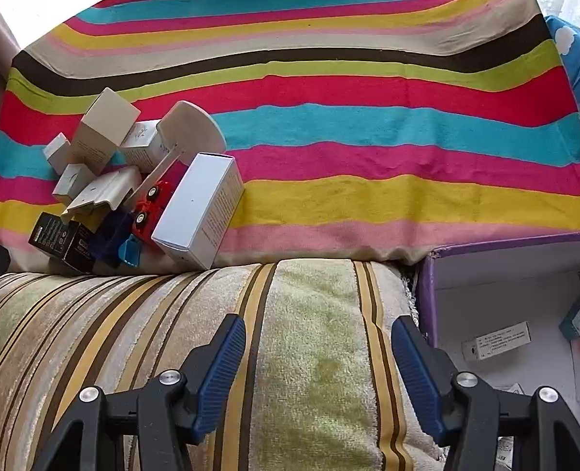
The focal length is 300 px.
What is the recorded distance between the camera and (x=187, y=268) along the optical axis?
215 millimetres

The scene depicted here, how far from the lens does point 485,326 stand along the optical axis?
250 mm

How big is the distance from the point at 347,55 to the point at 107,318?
0.393m

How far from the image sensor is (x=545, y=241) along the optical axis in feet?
0.611

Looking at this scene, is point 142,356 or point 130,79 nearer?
point 142,356

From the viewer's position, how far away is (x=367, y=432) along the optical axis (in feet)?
0.313

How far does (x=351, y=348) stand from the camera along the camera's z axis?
0.126 meters

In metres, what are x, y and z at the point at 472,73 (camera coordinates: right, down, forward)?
(0.244, -0.225, 0.307)

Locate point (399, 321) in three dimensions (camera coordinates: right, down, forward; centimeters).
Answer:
(4.1, 3.2, 10.3)

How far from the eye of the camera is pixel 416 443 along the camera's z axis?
3.82 inches

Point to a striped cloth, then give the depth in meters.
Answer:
(370, 139), 0.260 meters

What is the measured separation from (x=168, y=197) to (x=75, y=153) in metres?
0.135

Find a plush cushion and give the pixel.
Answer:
(312, 356)

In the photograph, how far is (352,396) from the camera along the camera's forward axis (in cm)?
10.6

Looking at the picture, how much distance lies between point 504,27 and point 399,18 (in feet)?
0.591

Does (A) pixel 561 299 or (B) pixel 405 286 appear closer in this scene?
(B) pixel 405 286

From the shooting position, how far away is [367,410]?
102 mm

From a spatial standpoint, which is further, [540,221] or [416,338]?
[540,221]

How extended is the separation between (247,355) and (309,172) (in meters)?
0.168
